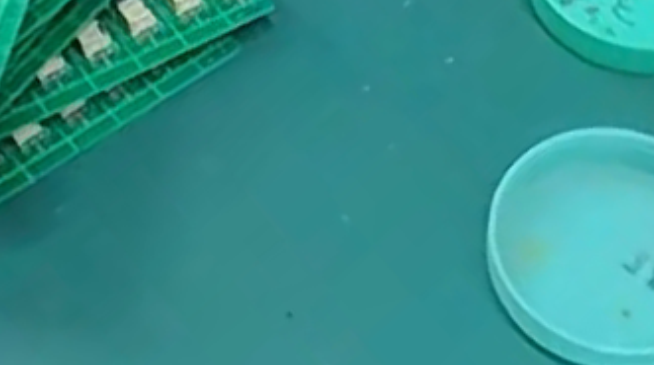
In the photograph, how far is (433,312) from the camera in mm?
312

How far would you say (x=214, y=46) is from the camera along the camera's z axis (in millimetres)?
356

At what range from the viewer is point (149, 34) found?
0.351 m

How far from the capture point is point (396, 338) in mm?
309

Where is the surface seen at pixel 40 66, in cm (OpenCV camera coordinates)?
(-7.5, -3.1, 33.1)

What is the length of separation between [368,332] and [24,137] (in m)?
0.108

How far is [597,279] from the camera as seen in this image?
0.317 meters

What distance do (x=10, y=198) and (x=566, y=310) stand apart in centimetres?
14.7

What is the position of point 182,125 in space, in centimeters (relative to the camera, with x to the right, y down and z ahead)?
(-4.0, -1.6, 34.6)

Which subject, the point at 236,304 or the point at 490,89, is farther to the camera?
the point at 490,89

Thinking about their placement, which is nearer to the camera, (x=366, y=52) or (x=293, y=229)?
(x=293, y=229)

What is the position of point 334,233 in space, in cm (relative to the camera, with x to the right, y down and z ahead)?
(0.2, 1.3, 32.6)

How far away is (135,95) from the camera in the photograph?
0.349 m

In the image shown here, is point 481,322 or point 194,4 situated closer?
point 481,322

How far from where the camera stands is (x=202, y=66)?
356mm

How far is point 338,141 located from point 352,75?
0.024 m

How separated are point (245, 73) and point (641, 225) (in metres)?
0.119

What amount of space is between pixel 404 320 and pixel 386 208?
0.112 ft

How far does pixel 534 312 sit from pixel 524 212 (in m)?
0.028

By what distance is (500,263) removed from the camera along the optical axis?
1.039ft

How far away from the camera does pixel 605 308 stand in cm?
31.3
